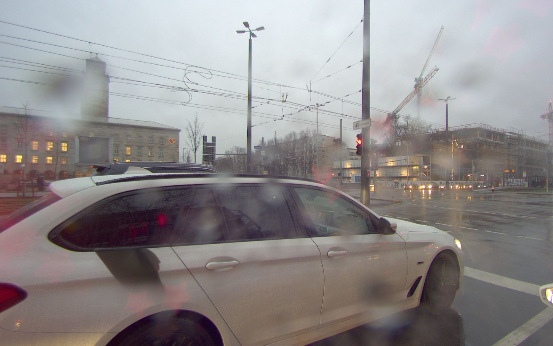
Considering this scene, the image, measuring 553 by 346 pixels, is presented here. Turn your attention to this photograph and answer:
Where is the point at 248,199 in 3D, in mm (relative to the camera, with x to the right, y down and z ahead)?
(-250, 198, 2354)

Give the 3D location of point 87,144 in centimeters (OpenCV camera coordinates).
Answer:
(-3118, -482, 4616)

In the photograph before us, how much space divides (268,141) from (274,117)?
1869 mm

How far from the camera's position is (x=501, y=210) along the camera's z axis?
11.9 m

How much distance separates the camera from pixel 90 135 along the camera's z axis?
4646 cm

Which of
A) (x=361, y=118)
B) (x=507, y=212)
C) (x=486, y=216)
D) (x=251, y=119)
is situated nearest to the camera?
(x=486, y=216)

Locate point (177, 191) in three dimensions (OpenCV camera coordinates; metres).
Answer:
(-0.71, 0.11, 1.99)

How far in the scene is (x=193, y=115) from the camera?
862 inches

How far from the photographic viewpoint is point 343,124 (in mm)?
15055

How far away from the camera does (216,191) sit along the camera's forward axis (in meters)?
2.12

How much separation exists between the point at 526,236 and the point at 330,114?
9.62m

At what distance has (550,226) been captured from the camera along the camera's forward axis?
8595 millimetres

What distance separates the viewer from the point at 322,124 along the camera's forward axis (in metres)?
15.2

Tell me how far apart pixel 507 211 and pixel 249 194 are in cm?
1354

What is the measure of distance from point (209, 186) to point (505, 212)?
13583 mm

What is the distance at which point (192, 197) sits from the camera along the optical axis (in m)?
2.04

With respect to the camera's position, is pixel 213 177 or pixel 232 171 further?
pixel 232 171

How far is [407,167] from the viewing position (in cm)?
7483

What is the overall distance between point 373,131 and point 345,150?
167 centimetres

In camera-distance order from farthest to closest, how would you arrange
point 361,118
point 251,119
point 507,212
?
point 251,119, point 361,118, point 507,212

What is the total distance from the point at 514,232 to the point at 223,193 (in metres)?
8.61

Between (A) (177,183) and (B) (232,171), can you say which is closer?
(A) (177,183)

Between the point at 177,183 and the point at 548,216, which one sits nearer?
the point at 177,183
